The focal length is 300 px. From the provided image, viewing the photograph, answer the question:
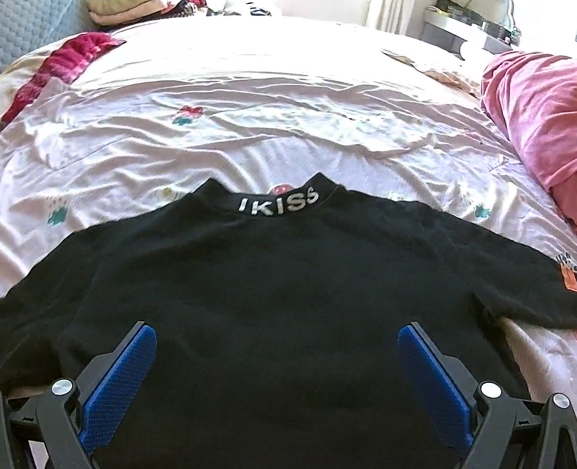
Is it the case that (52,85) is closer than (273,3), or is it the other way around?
(52,85)

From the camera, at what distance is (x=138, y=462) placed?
0.135 metres

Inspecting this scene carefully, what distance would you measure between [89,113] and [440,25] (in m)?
3.002

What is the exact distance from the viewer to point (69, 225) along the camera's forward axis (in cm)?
28.3

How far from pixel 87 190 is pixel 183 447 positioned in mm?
321

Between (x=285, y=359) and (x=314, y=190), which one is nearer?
(x=285, y=359)

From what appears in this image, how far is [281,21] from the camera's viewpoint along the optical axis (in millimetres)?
1181

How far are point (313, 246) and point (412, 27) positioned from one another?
3.081 metres

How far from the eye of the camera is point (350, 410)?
0.618ft

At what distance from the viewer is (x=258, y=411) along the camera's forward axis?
18.1 cm

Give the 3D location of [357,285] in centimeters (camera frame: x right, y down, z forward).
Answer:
(6.4, 4.6, 26.8)

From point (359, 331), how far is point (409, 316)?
0.053 meters

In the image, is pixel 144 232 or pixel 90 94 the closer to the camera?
pixel 144 232

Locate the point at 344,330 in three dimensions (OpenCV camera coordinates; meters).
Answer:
(0.048, 0.079, 0.235)

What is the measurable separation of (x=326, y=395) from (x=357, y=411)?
28 mm

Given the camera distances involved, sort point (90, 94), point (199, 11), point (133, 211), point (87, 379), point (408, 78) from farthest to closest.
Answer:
1. point (199, 11)
2. point (408, 78)
3. point (90, 94)
4. point (133, 211)
5. point (87, 379)

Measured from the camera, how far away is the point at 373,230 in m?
0.317

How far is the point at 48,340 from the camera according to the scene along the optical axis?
0.166 metres

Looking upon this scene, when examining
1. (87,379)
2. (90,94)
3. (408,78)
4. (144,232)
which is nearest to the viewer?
(87,379)

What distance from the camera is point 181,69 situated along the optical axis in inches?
24.42

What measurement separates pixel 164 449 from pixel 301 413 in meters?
0.101

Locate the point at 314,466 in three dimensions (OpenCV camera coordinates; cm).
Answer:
(2.0, 15.8, 15.7)

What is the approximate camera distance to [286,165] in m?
0.395
